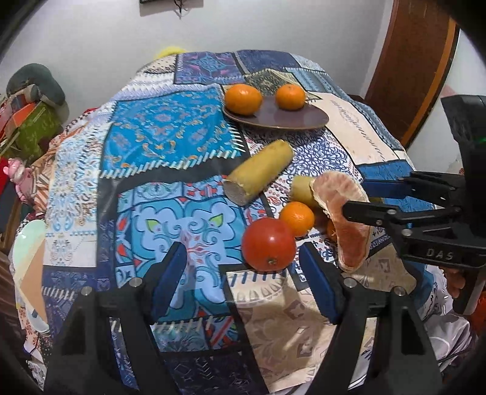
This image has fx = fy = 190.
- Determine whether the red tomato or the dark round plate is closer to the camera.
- the red tomato
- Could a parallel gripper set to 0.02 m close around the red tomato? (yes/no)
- no
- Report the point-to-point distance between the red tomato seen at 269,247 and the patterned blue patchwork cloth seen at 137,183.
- 0.183 m
